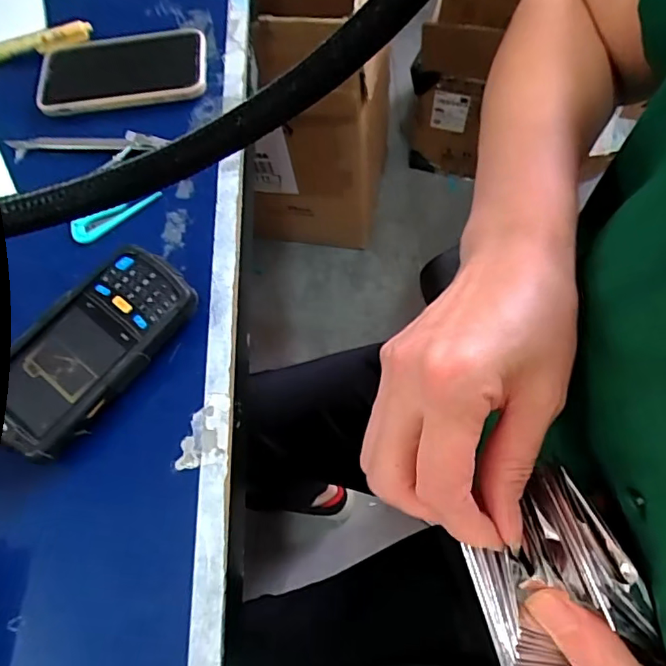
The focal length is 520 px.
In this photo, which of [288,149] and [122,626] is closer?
[122,626]

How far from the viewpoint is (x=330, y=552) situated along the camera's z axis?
1045 millimetres

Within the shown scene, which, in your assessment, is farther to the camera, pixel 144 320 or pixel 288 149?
pixel 288 149

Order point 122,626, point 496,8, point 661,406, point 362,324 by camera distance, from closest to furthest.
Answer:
point 661,406 → point 122,626 → point 496,8 → point 362,324

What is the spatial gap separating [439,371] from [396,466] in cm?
4.4

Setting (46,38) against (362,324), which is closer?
(46,38)

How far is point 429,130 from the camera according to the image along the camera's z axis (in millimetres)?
1219

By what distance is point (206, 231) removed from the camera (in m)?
0.411

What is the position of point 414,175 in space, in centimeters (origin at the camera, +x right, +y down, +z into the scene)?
(21.4, -41.5, 137.4)

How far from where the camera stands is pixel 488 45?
976 millimetres

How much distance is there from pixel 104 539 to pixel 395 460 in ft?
0.724

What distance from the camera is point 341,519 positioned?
1.052 metres

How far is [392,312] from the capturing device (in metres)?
1.249

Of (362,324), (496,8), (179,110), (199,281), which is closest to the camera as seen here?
(199,281)

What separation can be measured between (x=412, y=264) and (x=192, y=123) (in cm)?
87.1

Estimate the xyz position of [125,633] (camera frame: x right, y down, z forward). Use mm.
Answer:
(-124, 179, 311)

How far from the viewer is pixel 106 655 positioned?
0.308 meters

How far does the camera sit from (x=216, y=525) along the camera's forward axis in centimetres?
32.6

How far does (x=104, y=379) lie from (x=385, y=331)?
94.4cm

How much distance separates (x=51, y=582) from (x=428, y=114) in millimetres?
1139

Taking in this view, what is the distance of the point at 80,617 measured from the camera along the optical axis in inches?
12.38

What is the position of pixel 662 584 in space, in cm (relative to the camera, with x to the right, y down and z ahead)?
(11.8, 9.0, 18.6)

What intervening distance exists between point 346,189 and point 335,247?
237 mm
